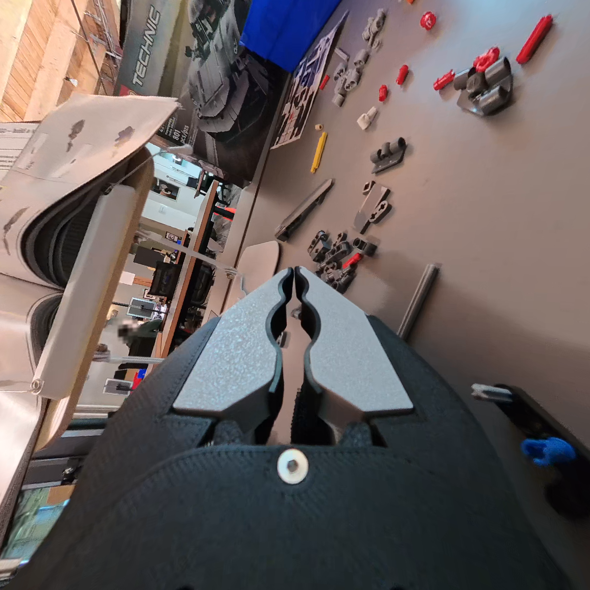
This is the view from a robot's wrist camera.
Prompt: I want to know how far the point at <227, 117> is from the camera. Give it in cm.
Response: Looks like 48.9 cm.

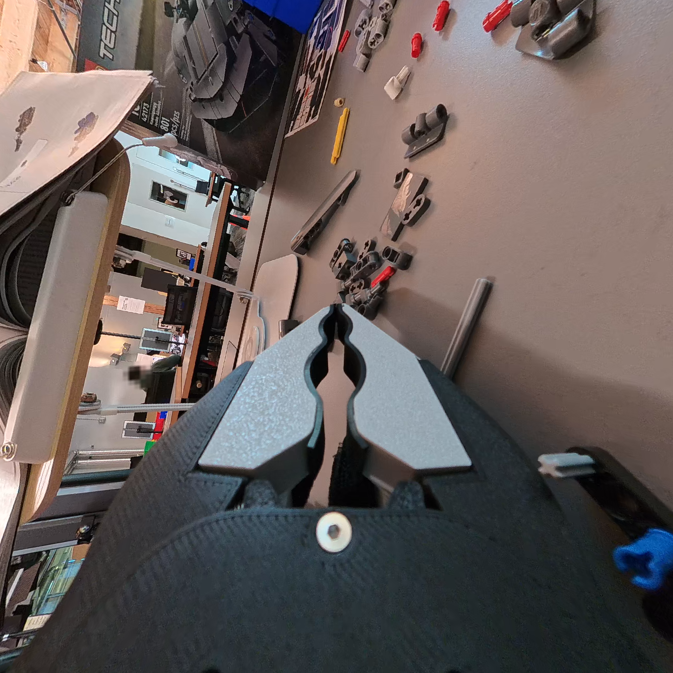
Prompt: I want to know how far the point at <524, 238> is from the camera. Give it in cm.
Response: Looks like 9.2 cm.

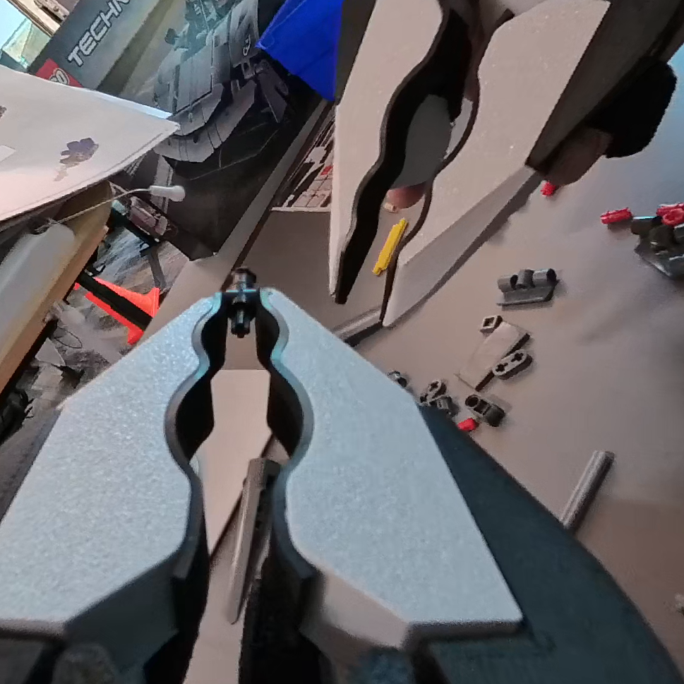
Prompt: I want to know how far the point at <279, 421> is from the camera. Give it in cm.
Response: Looks like 10.4 cm.

